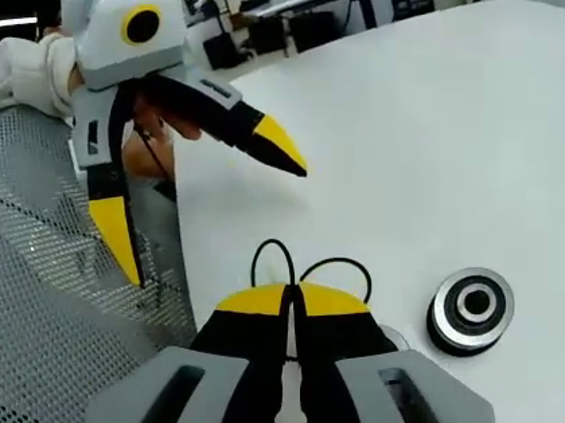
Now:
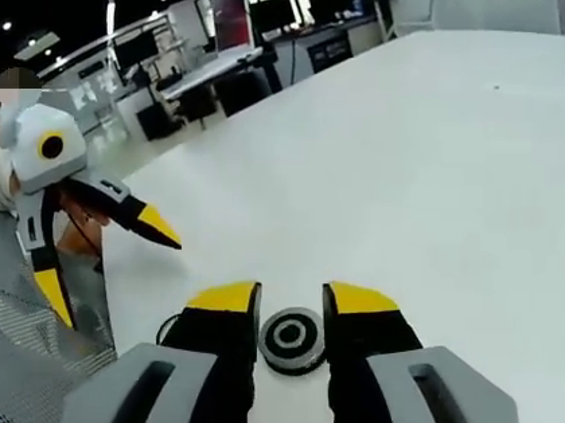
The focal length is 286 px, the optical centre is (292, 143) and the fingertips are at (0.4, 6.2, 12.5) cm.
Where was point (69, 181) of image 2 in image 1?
[155, 79]
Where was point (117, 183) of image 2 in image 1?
[224, 85]
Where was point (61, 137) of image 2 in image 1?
[157, 13]
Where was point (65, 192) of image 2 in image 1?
[143, 95]
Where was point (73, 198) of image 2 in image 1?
[154, 103]
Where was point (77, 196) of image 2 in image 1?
[161, 101]
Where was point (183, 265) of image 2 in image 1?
[294, 195]
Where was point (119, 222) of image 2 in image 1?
[218, 136]
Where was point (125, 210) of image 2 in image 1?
[235, 119]
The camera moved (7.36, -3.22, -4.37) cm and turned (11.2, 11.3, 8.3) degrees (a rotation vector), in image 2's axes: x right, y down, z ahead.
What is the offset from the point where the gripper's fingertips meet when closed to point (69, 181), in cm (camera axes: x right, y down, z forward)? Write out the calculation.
In image 1: (155, 79)
Lens distortion: too large to triangulate
Estimated depth ≈ 20.8 cm
Right of the camera ≈ -21.1 cm
Down from the camera ≈ 3.6 cm
Offset = (right, down, depth) - fingertips = (-21.1, 3.6, 20.8) - (0.4, 6.2, 12.5) = (-21.5, -2.6, 8.3) cm
If I closed now, would that point be between the fingertips? no
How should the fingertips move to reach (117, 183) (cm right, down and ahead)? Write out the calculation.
In image 1: (224, 85)
Lens distortion: too large to triangulate
Estimated depth ≈ 23.4 cm
Right of the camera ≈ -16.6 cm
Down from the camera ≈ 3.8 cm
Offset = (right, down, depth) - fingertips = (-16.6, 3.8, 23.4) - (0.4, 6.2, 12.5) = (-17.0, -2.4, 10.9) cm
If I closed now, would that point be between the fingertips? no
